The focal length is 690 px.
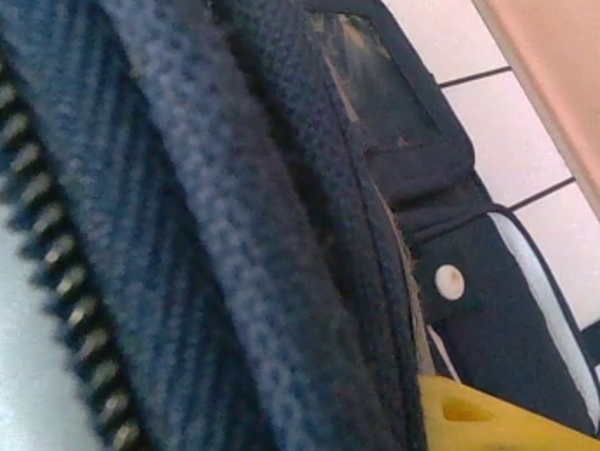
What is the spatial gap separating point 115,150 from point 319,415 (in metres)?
0.024

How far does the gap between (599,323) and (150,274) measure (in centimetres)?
46.8

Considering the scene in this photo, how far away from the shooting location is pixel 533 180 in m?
0.484

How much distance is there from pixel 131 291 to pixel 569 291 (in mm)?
455

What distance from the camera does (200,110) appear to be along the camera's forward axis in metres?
0.051

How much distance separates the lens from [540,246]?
46.3 centimetres

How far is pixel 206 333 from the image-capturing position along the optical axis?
5.2 centimetres

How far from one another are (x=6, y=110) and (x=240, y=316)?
0.072ft

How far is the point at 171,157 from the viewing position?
51 mm

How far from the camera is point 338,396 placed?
0.173 ft

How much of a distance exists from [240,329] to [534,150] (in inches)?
19.07

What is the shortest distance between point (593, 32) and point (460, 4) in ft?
0.347

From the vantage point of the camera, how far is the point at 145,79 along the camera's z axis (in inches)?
1.98

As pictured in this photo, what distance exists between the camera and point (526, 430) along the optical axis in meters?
0.074

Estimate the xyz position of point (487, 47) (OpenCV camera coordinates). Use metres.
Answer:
(0.147, -0.139, 0.517)

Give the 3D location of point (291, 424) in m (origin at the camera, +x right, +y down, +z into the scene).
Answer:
(-0.001, 0.014, 0.052)

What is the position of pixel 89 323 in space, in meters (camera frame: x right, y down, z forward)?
(-0.015, 0.007, 0.051)

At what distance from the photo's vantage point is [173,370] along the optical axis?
0.051 meters
